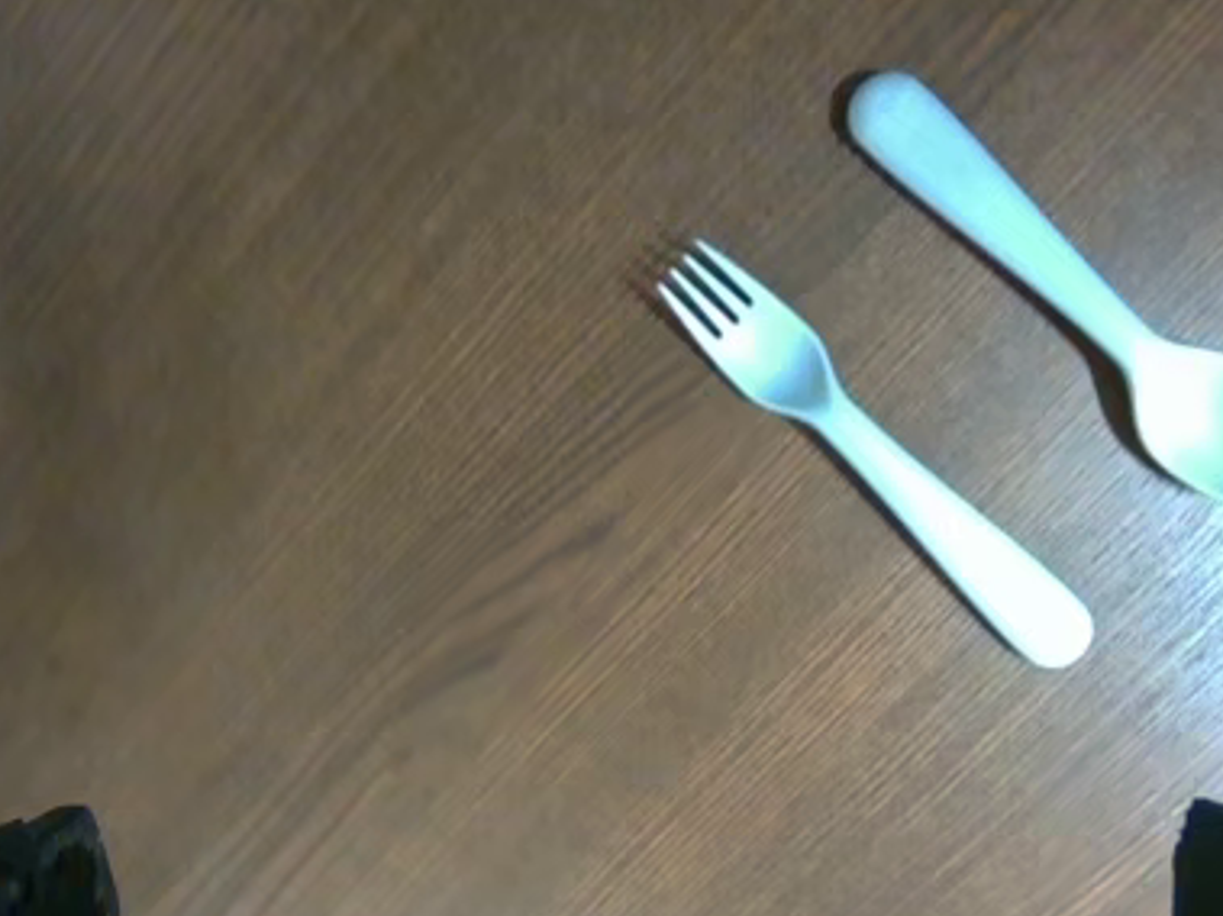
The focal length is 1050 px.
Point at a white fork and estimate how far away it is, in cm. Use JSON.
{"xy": [743, 327], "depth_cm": 29.4}
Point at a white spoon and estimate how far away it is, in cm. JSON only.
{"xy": [1211, 420], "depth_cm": 28.7}
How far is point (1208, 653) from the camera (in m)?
0.304
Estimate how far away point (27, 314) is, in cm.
31.3
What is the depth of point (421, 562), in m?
0.316
